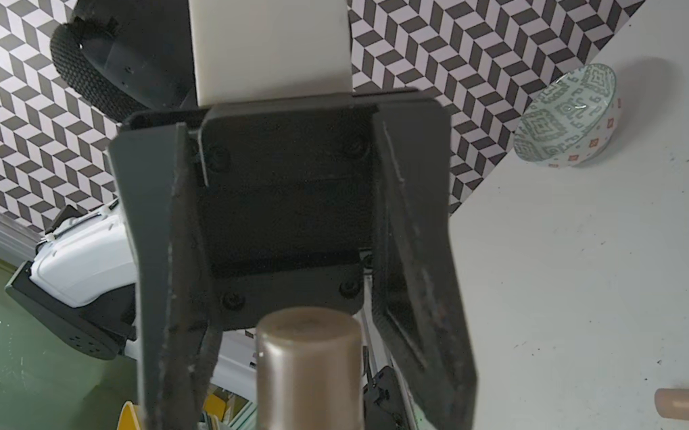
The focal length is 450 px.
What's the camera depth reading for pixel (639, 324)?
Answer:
Roughly 15.9 inches
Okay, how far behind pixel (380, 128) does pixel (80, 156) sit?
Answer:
Roughly 18.5 inches
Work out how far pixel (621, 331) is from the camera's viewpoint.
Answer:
Roughly 16.2 inches
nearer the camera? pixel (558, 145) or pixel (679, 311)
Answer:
Pixel (679, 311)
